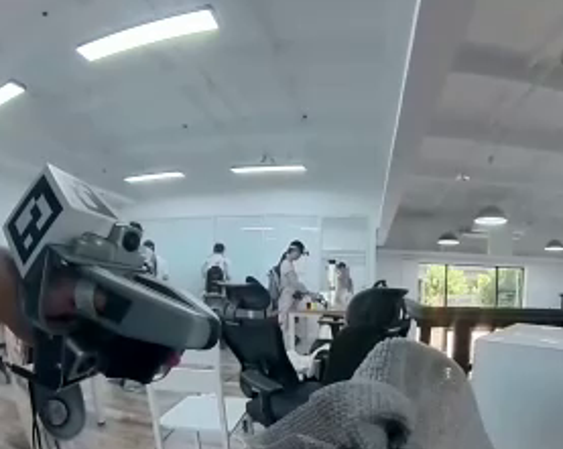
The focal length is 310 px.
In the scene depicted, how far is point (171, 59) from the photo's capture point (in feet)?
13.25

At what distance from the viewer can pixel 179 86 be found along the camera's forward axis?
4.60 metres

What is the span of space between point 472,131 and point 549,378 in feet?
16.35

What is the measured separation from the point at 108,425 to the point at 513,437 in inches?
113.60

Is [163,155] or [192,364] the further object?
[163,155]

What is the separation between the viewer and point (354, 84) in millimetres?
4192

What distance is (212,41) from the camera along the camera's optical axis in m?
3.70

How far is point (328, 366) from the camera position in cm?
106.1

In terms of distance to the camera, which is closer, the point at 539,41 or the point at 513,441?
the point at 513,441

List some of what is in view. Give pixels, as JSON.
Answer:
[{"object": "cloth", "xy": [387, 389]}]

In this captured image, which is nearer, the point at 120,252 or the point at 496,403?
the point at 120,252

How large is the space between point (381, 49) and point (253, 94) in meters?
1.97

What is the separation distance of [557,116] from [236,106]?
4.80 meters

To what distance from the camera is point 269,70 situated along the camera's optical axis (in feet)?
13.63

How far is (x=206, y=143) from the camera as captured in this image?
6.12 metres

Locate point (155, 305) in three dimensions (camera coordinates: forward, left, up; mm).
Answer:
(212, 88, -52)

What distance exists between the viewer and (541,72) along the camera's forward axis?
2833 millimetres

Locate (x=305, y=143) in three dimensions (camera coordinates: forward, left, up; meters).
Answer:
(5.816, -0.406, 1.493)
